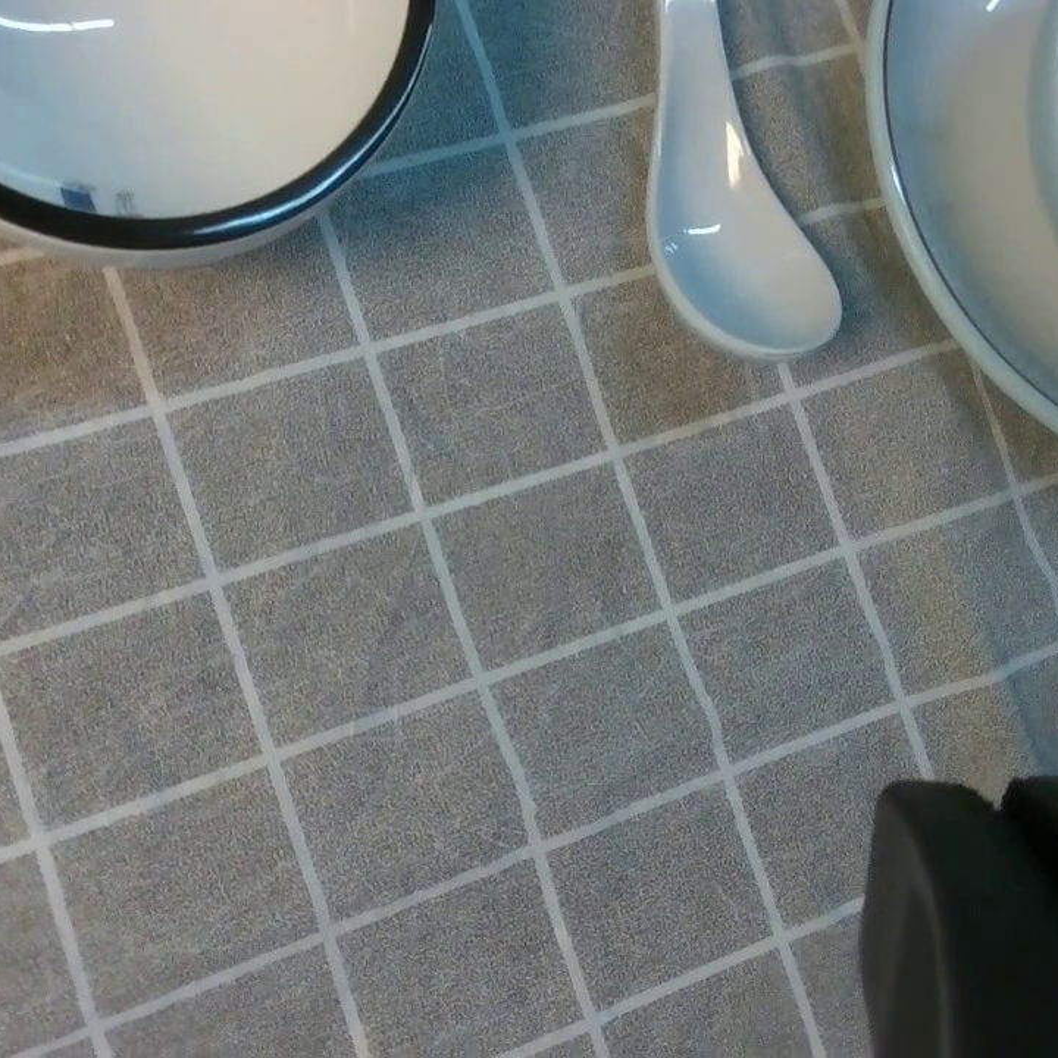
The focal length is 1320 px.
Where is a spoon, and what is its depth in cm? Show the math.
Pixel: (748, 284)
Edge pixels: (660, 75), (778, 357)
Apparent size = sqrt((778 - 660)**2 + (357 - 75)**2) = 306 px
Real size ~ 7.5 cm
Depth = focal length * real size / apparent size = 1320 * 7.5 / 306 = 32.4 cm
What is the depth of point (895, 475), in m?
0.33
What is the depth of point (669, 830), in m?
0.30
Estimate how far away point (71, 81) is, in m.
0.27
